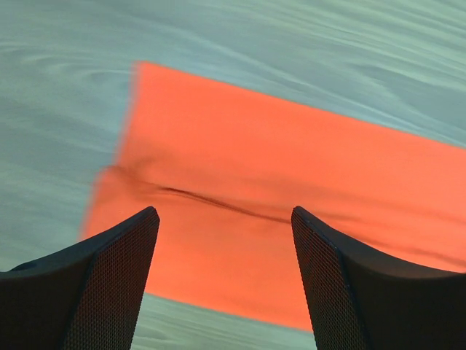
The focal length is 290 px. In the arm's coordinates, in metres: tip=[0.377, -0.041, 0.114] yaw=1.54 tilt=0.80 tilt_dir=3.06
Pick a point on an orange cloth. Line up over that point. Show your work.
Orange cloth: pixel (222, 156)
Going straight down, the gripper lands at: (223, 187)
Error right in the image ~ -0.001 m
Error up in the image ~ 0.027 m
Image right, in the arm's axes = (cos(yaw), sin(yaw)) = (cos(1.54), sin(1.54)) = (0.031, 1.000)
Image up, in the arm's axes = (-sin(yaw), cos(yaw)) = (-1.000, 0.031)
Move = error right * image right + error up * image up = -0.001 * (0.031, 1.000) + 0.027 * (-1.000, 0.031) = (-0.027, 0.000) m
Goal = tip + move = (0.377, -0.041) + (-0.027, 0.000) = (0.350, -0.041) m
Distance to move = sqrt((-0.027)**2 + 0.000**2) = 0.027 m
Already lined up (within 0.02 m)? 0.027 >= 0.02, so no
